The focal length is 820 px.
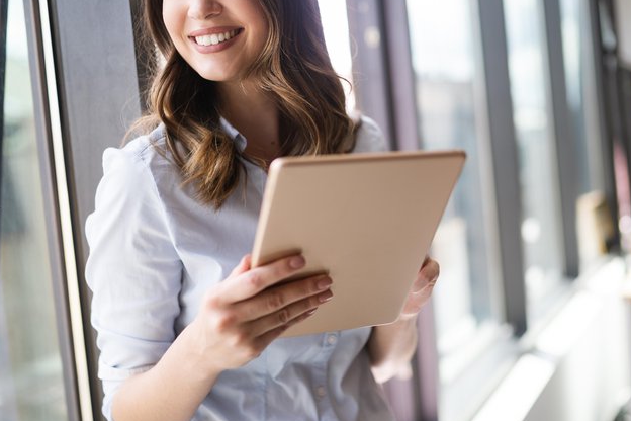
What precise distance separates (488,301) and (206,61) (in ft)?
9.52

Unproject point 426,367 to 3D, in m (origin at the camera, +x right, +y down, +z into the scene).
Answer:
(0.34, 0.48, 2.53)

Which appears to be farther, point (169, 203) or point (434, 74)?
point (434, 74)

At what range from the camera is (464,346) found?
3494 mm

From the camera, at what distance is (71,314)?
1313 millimetres

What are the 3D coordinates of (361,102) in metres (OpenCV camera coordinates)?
(0.13, -0.30, 2.32)

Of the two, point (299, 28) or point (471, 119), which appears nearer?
point (299, 28)

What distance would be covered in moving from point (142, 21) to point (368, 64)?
3.97ft

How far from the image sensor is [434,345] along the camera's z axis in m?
2.54

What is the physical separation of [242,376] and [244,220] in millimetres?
213

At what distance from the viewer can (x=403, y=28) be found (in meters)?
2.41

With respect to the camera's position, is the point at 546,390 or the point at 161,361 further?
the point at 546,390

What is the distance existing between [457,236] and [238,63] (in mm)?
2493

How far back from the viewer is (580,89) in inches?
220

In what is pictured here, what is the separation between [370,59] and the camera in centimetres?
236

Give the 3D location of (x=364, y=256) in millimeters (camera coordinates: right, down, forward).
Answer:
(57, 53, 958)

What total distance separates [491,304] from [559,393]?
2.01ft

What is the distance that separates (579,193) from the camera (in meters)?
5.20

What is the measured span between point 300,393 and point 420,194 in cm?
37

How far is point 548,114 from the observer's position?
466cm

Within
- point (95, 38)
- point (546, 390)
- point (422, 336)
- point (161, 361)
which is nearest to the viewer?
point (161, 361)

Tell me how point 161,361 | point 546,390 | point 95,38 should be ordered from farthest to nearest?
1. point 546,390
2. point 95,38
3. point 161,361

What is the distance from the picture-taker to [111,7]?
1.24 m
